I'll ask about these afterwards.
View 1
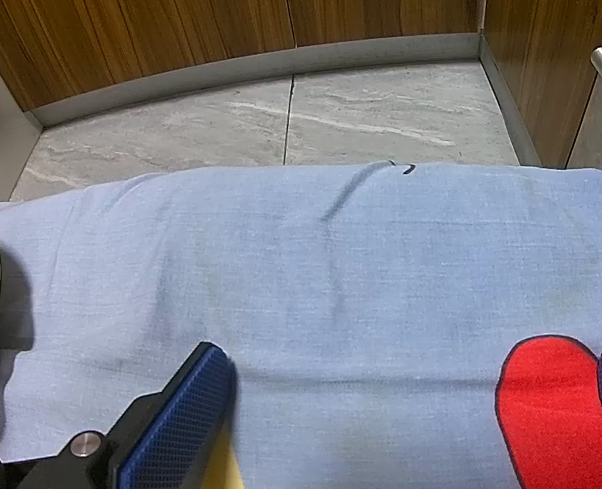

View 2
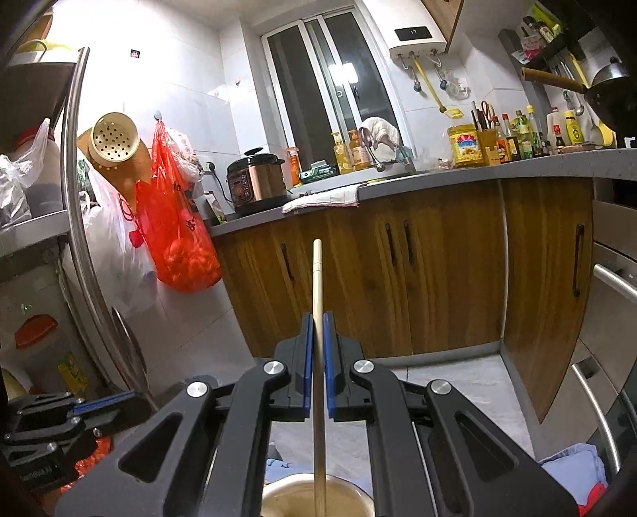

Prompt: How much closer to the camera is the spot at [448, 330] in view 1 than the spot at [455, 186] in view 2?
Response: 23.0 inches

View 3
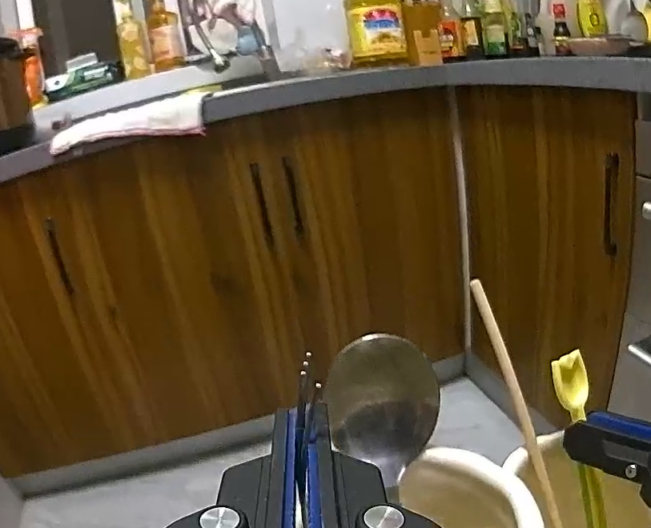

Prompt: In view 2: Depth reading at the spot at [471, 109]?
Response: 34.9 inches

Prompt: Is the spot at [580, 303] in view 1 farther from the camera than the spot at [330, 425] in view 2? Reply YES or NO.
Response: NO

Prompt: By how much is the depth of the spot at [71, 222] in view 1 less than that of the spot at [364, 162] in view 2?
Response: 45.6 inches

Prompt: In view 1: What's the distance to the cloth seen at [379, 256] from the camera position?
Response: 4.9 inches

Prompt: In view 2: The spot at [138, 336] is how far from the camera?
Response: 25.4 inches

